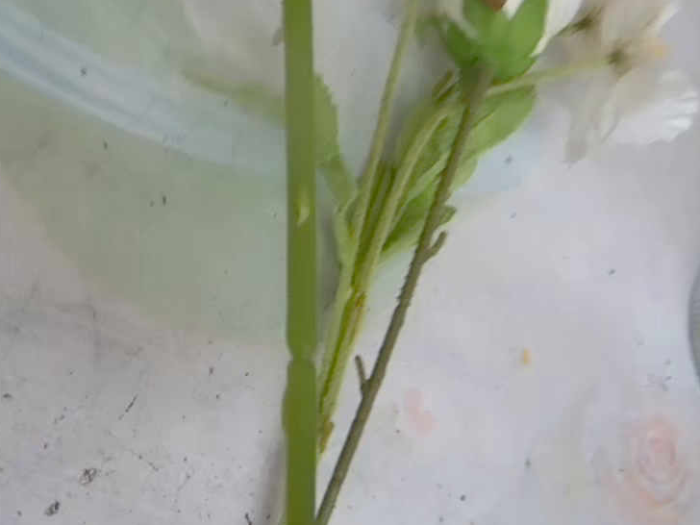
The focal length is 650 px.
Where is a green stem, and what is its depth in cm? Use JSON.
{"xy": [474, 81], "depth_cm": 23.1}
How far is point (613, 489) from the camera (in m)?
0.275
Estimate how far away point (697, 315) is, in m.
0.317
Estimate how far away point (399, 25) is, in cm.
26.5
